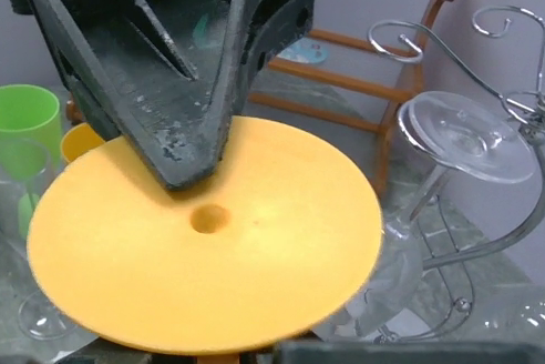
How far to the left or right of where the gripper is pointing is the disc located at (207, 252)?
Something like 1 millimeter to the left.

